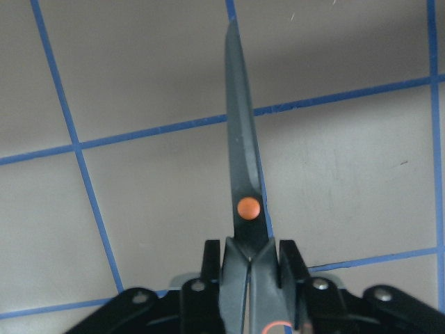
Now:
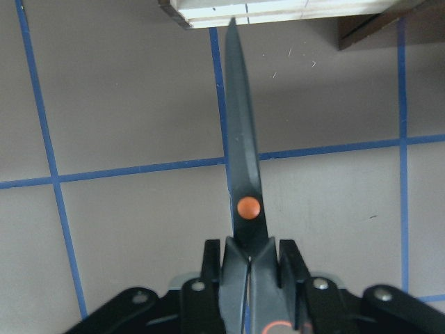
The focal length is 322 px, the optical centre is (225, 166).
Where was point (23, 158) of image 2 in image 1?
[43, 128]
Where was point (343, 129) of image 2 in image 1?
[369, 70]
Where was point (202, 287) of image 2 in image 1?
on the gripper
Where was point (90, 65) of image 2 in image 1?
[99, 25]
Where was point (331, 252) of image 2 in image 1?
[361, 202]
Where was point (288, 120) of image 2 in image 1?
[309, 66]
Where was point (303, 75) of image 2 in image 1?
[323, 16]
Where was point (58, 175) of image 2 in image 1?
[78, 142]
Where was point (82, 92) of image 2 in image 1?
[94, 54]
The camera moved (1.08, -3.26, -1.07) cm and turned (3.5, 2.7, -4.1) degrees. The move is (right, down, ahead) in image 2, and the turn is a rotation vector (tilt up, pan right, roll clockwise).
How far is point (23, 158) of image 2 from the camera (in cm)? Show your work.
Same point in image 1: (43, 128)
Lens distortion: small
Corrected for the turn = (43, 128) rotated by (-3.5, -2.7, 4.1) degrees = (26, 133)
Shift in y = 133 - 158 = -25 px
Pixels from centre = 133 - 166 = -33 px
Depth = (focal length * move down - pixels from centre * move ahead) / shift = (322 * (-3.26) - (-33) * (-1.07)) / (-25) = (-1049.72 - 35.31) / (-25) = -1085.03 / (-25) = 43.4 cm
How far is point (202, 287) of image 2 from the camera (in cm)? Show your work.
Same point in image 1: it moves with the camera, so can't triangulate
Depth by eye ≈ 11.3 cm
